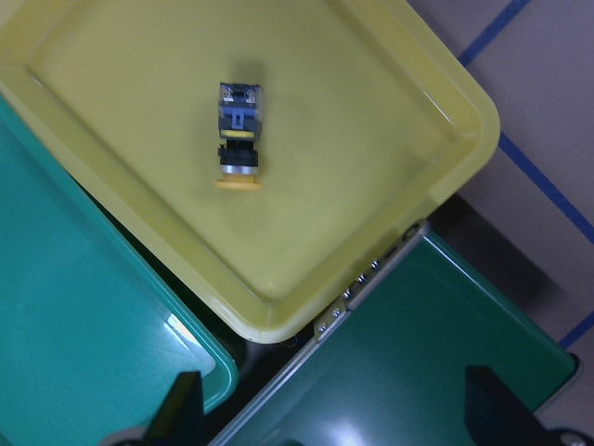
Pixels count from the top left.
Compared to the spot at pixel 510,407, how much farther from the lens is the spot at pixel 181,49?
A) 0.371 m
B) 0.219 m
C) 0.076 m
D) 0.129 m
B) 0.219 m
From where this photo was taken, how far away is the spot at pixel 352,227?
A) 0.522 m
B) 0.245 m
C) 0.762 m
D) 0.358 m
D) 0.358 m
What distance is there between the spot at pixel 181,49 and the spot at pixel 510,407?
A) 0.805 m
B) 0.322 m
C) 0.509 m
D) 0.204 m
B) 0.322 m
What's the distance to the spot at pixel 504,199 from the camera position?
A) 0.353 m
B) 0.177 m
A) 0.353 m
